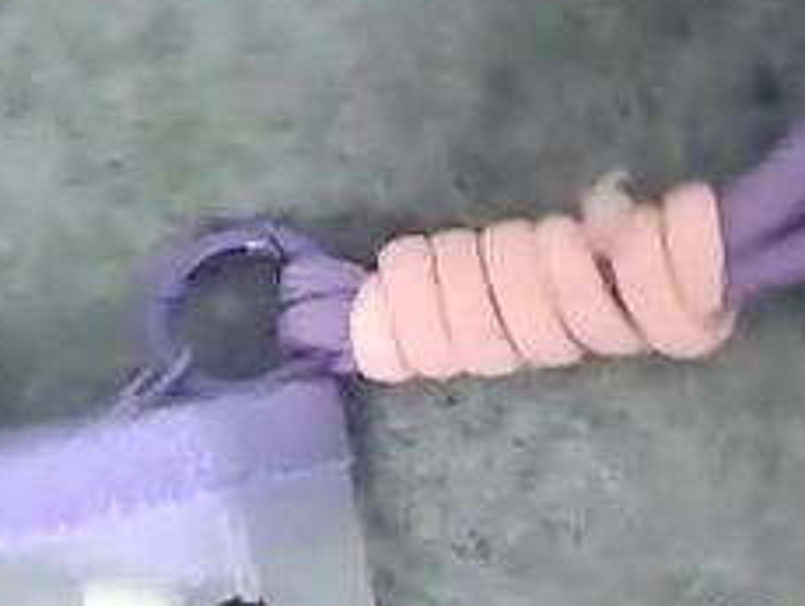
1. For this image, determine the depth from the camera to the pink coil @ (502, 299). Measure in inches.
Its depth is about 6.7 in.
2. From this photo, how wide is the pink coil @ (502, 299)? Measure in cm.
It measures about 1.6 cm.
